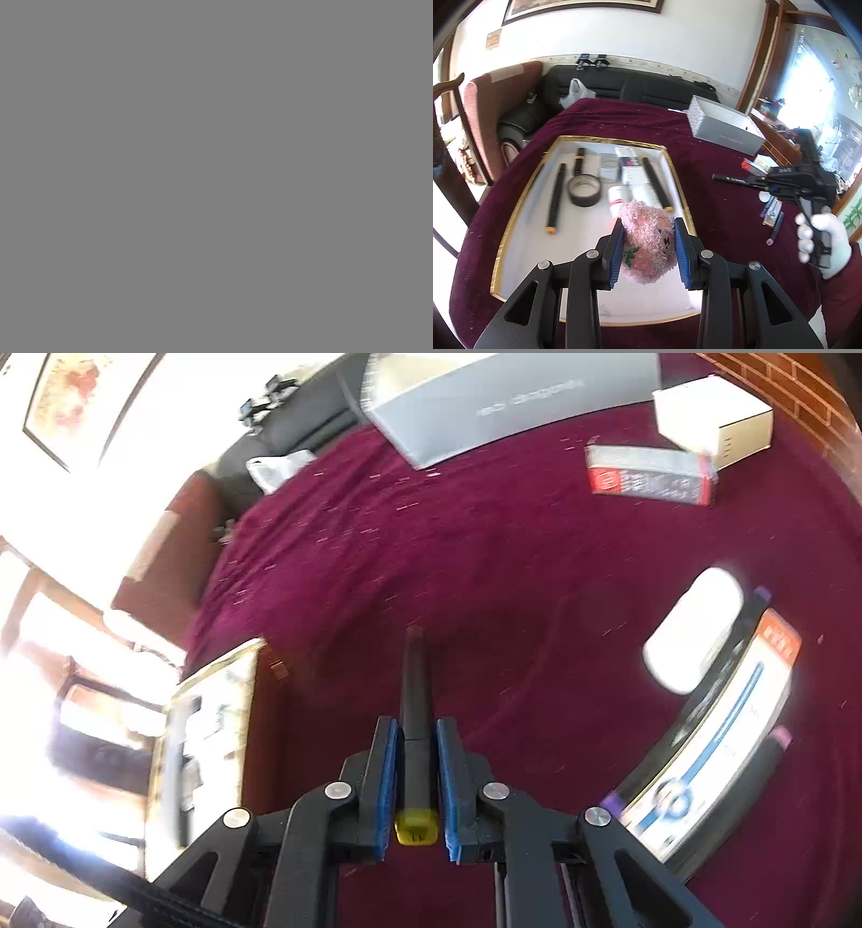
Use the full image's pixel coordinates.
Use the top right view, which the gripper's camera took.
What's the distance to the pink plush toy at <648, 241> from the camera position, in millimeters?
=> Its depth is about 98 mm.
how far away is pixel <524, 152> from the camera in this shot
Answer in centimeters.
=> Around 28.5 cm.
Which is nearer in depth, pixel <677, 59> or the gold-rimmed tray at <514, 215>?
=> The gold-rimmed tray at <514, 215>, I think.
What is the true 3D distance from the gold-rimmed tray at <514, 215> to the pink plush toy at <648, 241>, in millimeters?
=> It's about 174 mm.
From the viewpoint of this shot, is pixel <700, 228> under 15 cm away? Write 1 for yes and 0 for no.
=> 0
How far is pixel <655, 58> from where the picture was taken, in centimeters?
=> Somewhere near 134.1 cm.
